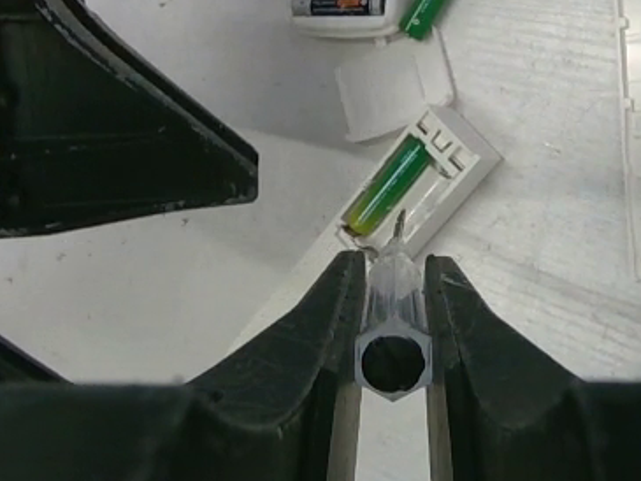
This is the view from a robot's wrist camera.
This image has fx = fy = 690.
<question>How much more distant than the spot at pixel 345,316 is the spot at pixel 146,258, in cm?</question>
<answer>25.9 centimetres</answer>
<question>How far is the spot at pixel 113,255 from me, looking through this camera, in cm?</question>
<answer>38.0 centimetres</answer>
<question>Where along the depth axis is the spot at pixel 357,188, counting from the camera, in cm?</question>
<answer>28.6 centimetres</answer>
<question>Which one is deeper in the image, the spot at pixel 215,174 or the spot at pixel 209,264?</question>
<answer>The spot at pixel 209,264</answer>
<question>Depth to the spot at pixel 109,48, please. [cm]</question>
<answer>22.3 centimetres</answer>
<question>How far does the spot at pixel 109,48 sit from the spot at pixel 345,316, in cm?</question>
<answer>15.4 centimetres</answer>
